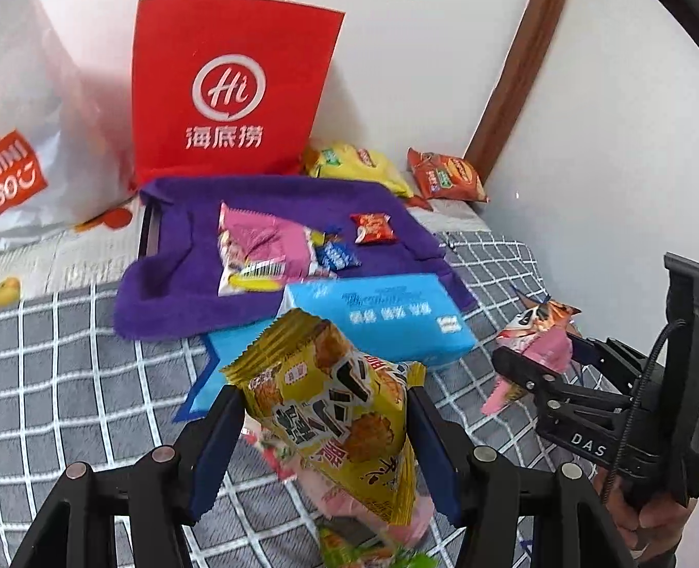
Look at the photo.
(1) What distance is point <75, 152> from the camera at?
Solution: 22.4 cm
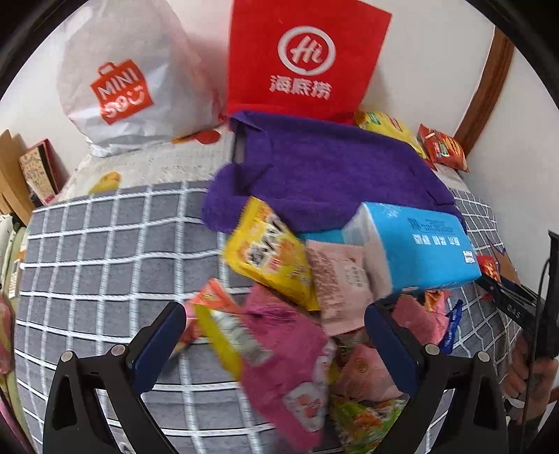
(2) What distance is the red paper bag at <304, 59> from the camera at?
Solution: 23.0 cm
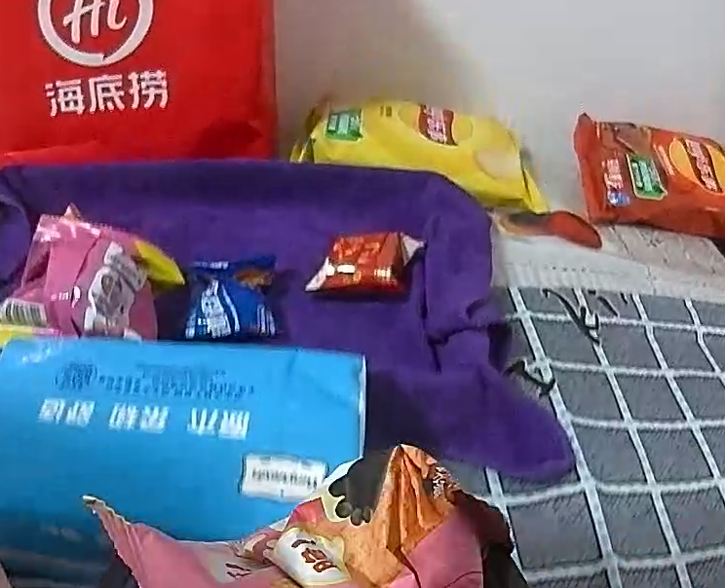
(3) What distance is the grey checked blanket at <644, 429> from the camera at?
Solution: 28.1 cm
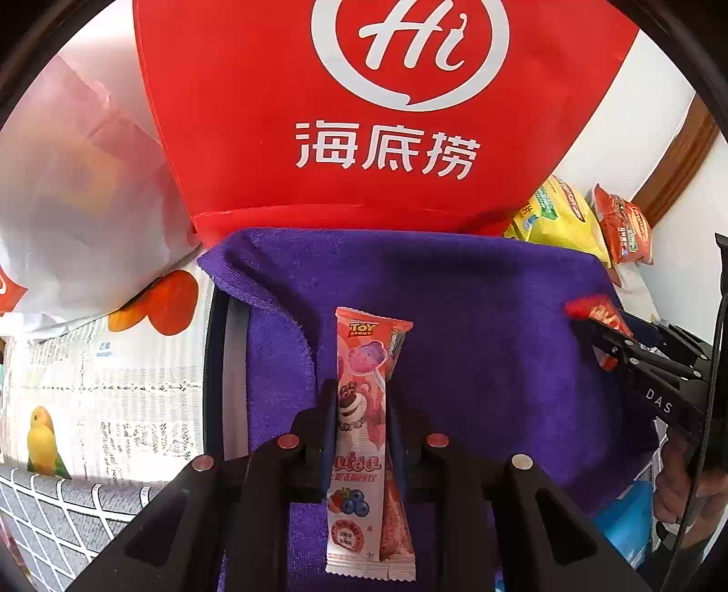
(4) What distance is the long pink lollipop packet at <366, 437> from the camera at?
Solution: 9.9 cm
